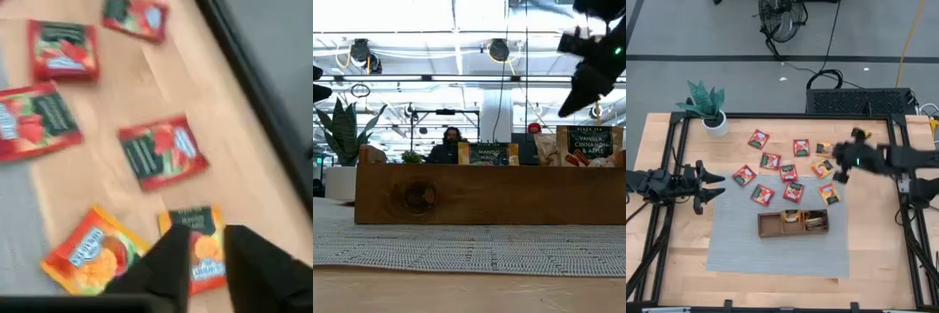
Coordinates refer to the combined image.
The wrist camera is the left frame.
**Looking at this frame, how far are the fingertips from the orange sachet at (198, 239)?
A) 12 cm
B) 8 cm
C) 18 cm
D) 27 cm**
C) 18 cm

